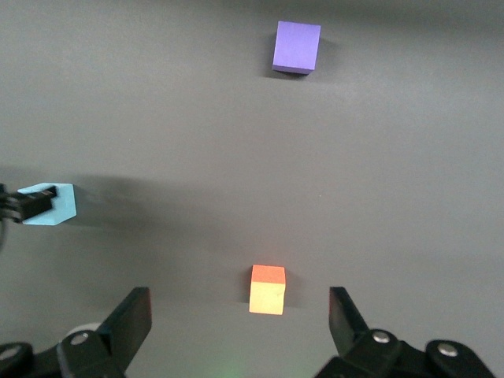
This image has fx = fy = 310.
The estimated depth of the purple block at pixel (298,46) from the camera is 44.0cm.
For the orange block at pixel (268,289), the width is 6.2cm.
